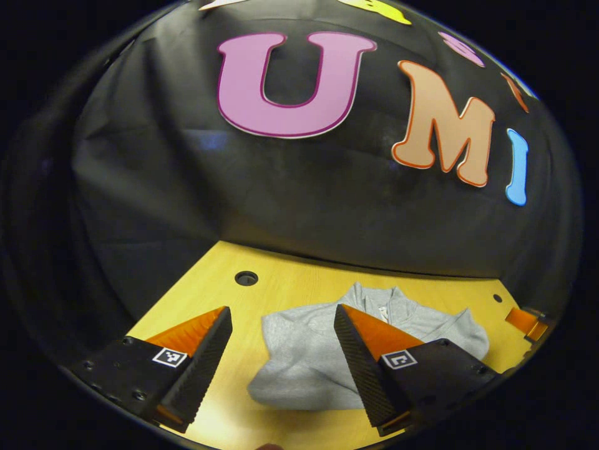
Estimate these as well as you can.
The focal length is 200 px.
(1) I'd like to know the distance between the surface at [249, 106] and the surface at [302, 285]. (in centimetres)
Solution: 42.8 centimeters.
(2) Does the grey zip-neck sweatshirt at [305, 362] fall at a range of less than 11 centimeters from the camera? Return a boolean.
Solution: False
(3) Distance of the yellow wooden table at [286, 287] from camera < 100 centimeters? Return a boolean.
Solution: True
(4) I need to know: is the surface at [238, 310] nearer the camera than the surface at [302, 285] is? Return a boolean.
Solution: True
(5) Which is at a greater distance from the camera, the surface at [237, 349] or the surface at [230, 169]?
Solution: The surface at [230, 169].
(6) Is the surface at [232, 256] less than 20 centimeters from the camera? Return a boolean.
Solution: False
